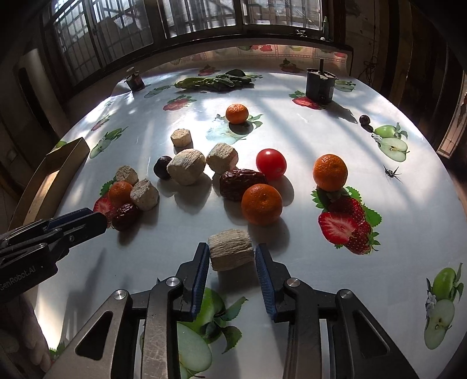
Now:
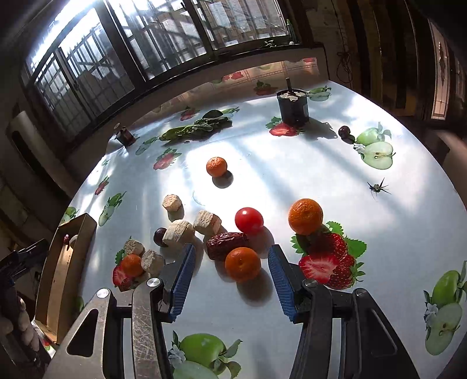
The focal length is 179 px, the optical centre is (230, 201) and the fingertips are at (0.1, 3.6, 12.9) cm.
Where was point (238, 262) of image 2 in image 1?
[260, 198]
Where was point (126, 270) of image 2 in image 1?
[113, 198]
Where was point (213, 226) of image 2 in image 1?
[230, 161]
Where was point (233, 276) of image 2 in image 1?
[249, 214]
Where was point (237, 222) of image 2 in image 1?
[258, 161]
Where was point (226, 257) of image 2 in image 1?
[244, 191]
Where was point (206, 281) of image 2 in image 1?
[211, 221]
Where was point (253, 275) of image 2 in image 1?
[272, 219]
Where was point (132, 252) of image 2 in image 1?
[124, 179]
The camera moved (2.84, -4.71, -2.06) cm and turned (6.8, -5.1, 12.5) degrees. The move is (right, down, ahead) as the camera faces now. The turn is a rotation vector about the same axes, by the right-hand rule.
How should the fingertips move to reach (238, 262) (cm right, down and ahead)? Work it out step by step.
Match in image 1: (260, 198)
Lens distortion: small
Without the rotation = (260, 198) rotated by (-6.8, 5.1, -12.5) degrees = (278, 211)
Disparity in y = 211 − 262 = -51 px
Pixels from centre = 211 − 201 = 10 px
Depth = (focal length × move down − pixels from centre × move ahead) ÷ disparity = (179 × (-4.71) − 10 × (-2.06)) ÷ (-51) = (-843.09 − (-20.6)) ÷ (-51) = -822.49 ÷ (-51) = 16.1 cm
Right of the camera ≈ 0.7 cm
Down from the camera ≈ 5.8 cm
Offset = (right, down, depth) − fingertips = (0.7, 5.8, 16.1) − (0.1, 3.6, 12.9) = (0.6, 2.2, 3.2) cm
Between the fingers? no
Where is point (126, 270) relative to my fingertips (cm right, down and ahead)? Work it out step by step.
Match in image 1: (113, 198)
Lens distortion: too large to triangulate
Depth ≈ 19.3 cm
Right of the camera ≈ -13.6 cm
Down from the camera ≈ 9.0 cm
Offset = (right, down, depth) − fingertips = (-13.6, 9.0, 19.3) − (0.1, 3.6, 12.9) = (-13.7, 5.4, 6.4) cm
Between the fingers? no
